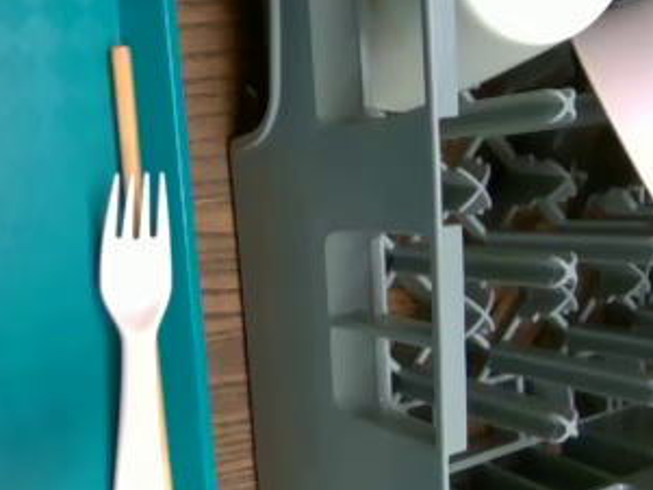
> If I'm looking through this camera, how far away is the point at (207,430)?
10.1 inches
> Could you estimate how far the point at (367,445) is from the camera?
9.2 inches
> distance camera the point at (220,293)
10.9 inches
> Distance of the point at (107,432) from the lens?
9.7 inches
